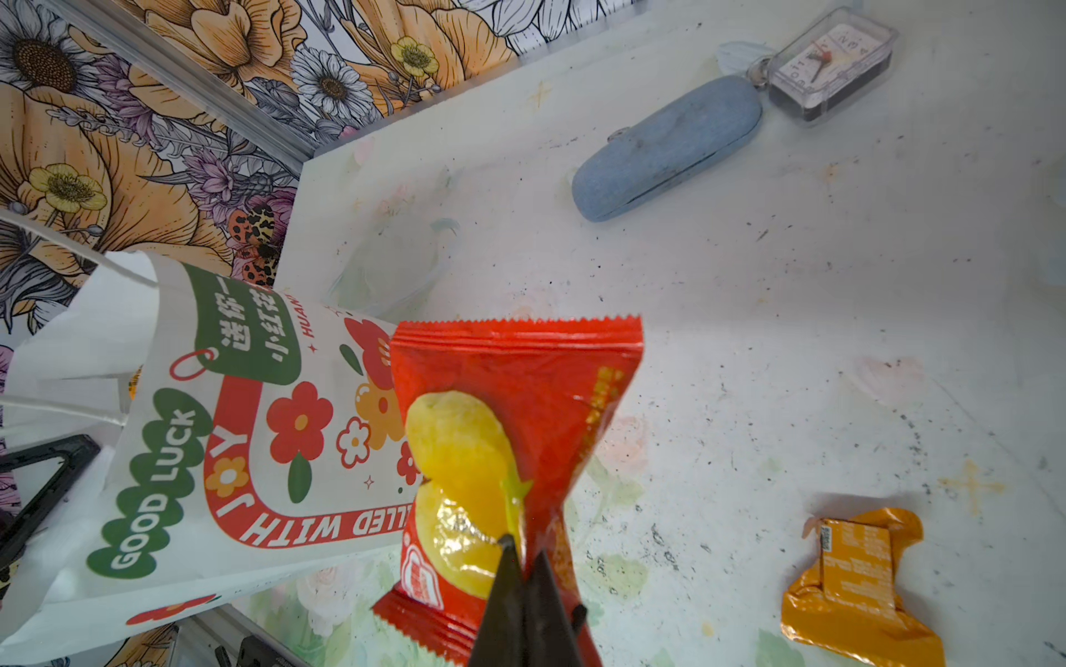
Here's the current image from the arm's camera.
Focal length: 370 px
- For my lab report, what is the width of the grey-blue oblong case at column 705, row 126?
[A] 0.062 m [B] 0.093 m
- A
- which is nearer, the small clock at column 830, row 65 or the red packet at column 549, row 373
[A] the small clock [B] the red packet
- B
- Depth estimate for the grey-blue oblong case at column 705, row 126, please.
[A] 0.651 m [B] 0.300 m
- B
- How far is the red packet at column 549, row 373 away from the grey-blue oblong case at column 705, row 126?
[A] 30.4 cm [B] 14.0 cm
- A
